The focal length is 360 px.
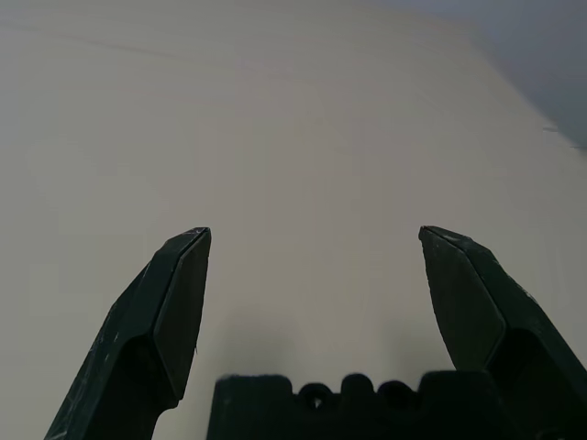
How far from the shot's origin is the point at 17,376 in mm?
146

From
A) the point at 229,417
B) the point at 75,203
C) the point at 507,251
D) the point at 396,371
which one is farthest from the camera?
the point at 507,251

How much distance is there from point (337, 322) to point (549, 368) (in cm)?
12.9

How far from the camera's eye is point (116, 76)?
1.254ft

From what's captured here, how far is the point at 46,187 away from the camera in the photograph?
233 mm

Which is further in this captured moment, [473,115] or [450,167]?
[473,115]

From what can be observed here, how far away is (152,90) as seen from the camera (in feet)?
1.217

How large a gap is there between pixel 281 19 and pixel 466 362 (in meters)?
0.631

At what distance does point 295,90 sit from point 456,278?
37.2 centimetres

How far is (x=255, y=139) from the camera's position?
1.069 feet

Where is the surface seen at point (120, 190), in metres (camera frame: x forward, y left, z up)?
(0.243, 0.113, 0.020)

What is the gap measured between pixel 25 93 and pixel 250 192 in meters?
0.238

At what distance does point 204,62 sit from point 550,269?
0.416m

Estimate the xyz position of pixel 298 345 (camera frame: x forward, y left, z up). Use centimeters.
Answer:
(17.7, -0.5, -6.2)

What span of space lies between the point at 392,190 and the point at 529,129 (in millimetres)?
285

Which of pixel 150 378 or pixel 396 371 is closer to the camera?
pixel 150 378

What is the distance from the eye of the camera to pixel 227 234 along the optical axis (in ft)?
0.747

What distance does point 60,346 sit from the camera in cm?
15.7

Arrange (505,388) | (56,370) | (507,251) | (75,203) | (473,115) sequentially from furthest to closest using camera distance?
(473,115) → (507,251) → (75,203) → (56,370) → (505,388)

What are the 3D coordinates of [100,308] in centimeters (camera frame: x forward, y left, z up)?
(17.5, 9.1, -4.3)

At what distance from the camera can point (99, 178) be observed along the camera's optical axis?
249 millimetres

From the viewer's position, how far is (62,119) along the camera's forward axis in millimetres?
300
